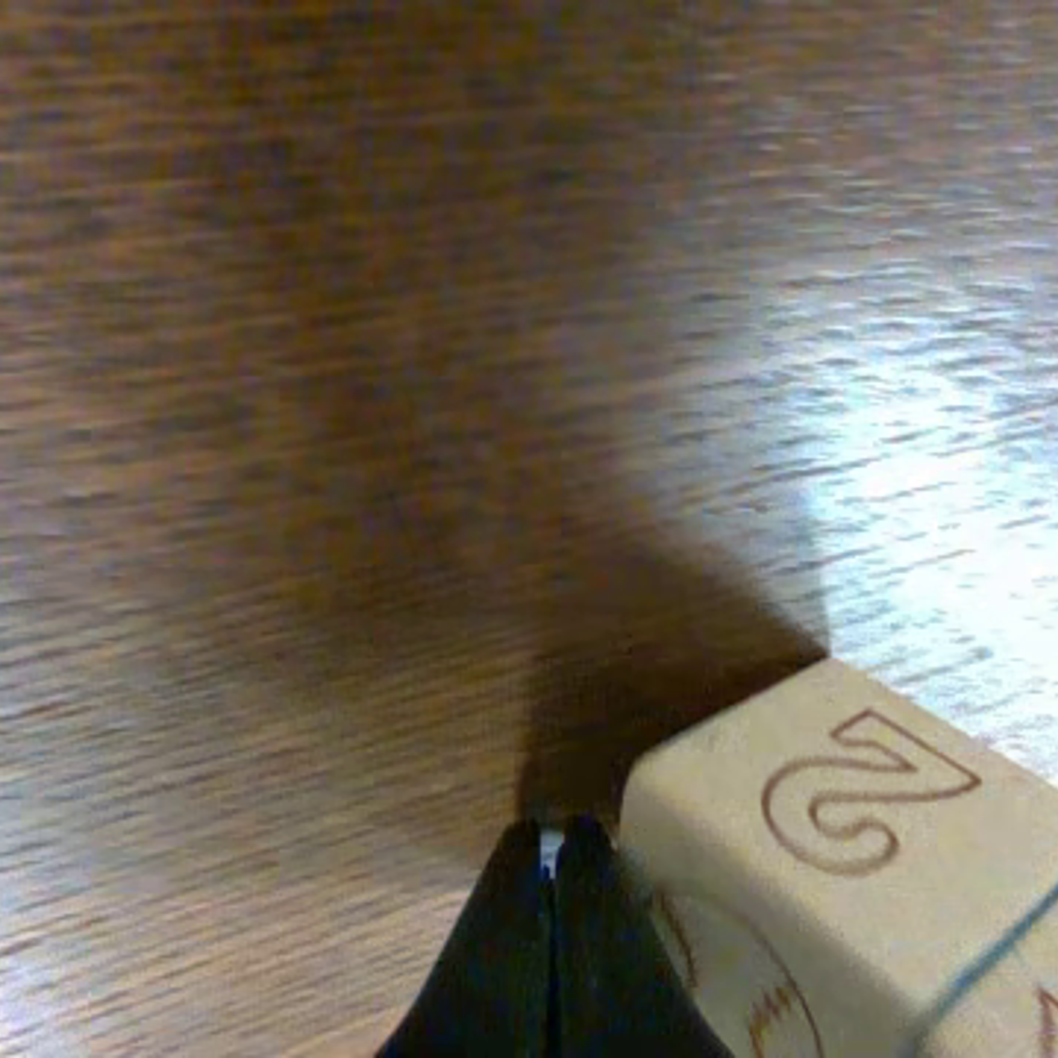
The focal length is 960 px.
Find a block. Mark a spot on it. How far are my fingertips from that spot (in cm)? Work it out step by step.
Where the fingertips would meet: pixel (554, 868), depth ≈ 9.5 cm
Block: pixel (844, 847), depth ≈ 7.8 cm
Forward = object depth − fingertip depth = 7.8 − 9.5 = -1.7 cm
Right of the fingertips ≈ 2.4 cm
Down from the fingertips ≈ -0.8 cm
Straight-line distance = √(forward² + right² + down²) = √((-1.7)² + 2.4² + (-0.8)²) = 3.0 cm
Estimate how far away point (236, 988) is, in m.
0.095
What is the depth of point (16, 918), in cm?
8.3
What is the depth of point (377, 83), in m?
0.064
